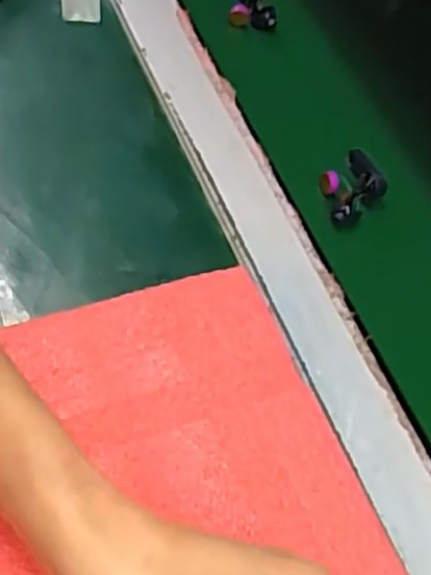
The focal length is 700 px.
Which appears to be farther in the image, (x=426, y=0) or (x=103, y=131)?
(x=426, y=0)

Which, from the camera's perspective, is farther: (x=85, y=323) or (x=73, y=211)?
(x=73, y=211)

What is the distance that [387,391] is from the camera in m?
0.331

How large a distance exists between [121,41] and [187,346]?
229 millimetres

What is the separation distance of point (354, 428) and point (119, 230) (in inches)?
5.96

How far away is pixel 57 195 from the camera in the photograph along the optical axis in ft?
1.225

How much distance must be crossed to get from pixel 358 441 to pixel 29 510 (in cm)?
15.9

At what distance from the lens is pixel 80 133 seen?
0.398 m

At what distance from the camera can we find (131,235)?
360 millimetres

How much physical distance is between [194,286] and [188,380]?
0.164 ft

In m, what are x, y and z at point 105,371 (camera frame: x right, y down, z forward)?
(-0.048, 0.037, 0.303)

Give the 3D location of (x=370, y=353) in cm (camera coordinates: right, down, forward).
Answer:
(7.3, 3.2, 34.0)

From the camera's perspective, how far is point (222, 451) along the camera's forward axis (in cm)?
28.8

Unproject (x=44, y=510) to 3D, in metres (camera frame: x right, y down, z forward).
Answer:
(-0.052, 0.068, 0.205)

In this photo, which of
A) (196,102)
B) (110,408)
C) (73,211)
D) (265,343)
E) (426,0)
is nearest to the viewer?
(110,408)

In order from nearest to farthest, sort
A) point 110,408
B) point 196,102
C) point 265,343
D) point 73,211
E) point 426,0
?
point 110,408 < point 265,343 < point 73,211 < point 196,102 < point 426,0

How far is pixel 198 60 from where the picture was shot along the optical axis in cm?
44.1

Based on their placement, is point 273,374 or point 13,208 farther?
point 13,208

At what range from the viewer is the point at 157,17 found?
1.538 feet

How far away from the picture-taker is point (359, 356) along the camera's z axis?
338 mm

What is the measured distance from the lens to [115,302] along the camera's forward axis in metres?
0.325

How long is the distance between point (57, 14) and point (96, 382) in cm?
26.8

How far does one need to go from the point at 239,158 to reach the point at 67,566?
26.0cm
